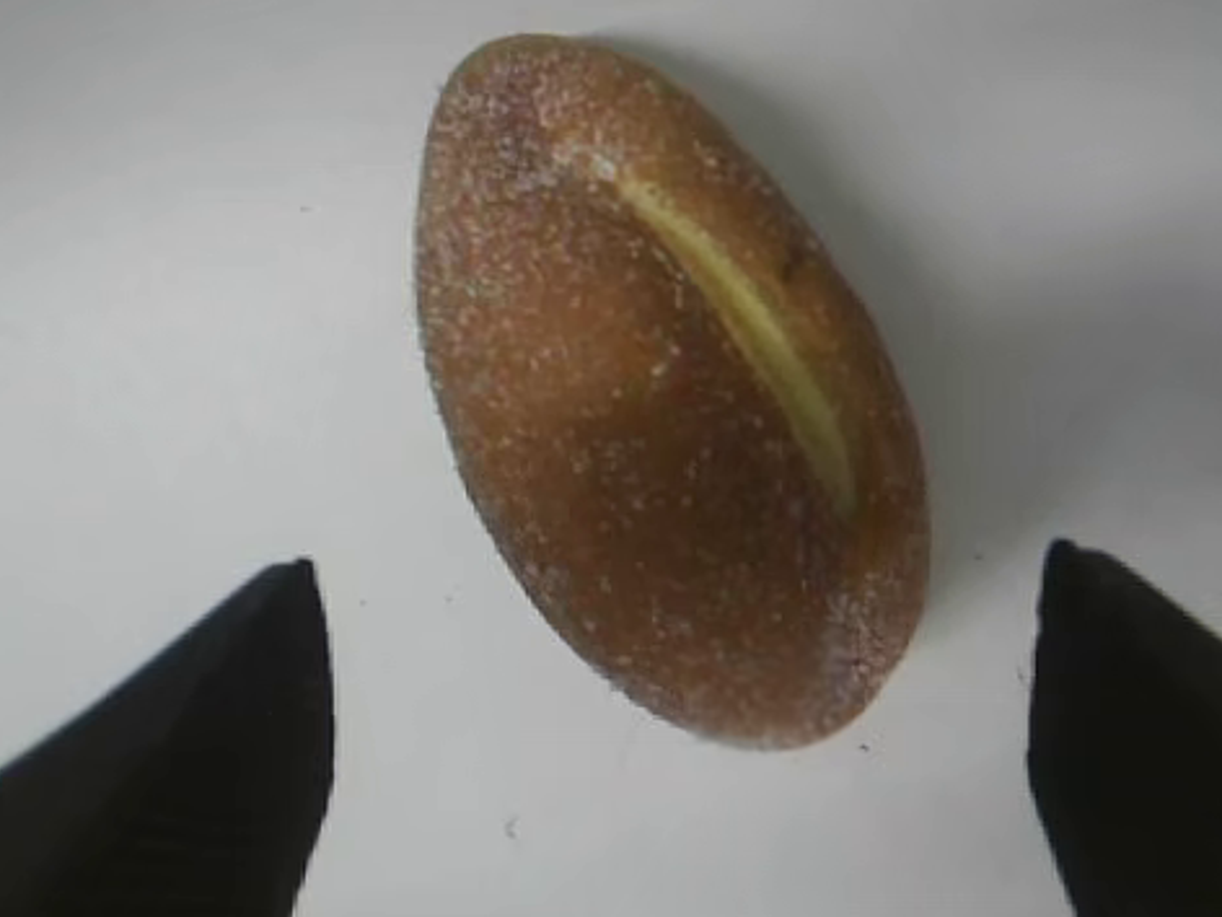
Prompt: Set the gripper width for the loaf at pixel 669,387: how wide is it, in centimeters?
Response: Around 6 cm

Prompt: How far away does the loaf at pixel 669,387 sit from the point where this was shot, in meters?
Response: Around 0.16 m

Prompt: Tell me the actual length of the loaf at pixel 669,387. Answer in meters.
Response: Around 0.11 m

